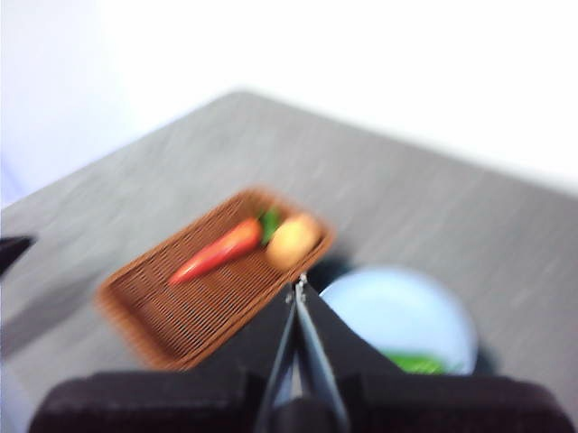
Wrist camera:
1. Give your best guess for how wide the tan potato is. Measure in centimeters.
5.1 centimeters
2. What's the distance from my viewpoint to the pepper @ <241, 239>? Measure in centimeters.
59.9 centimeters
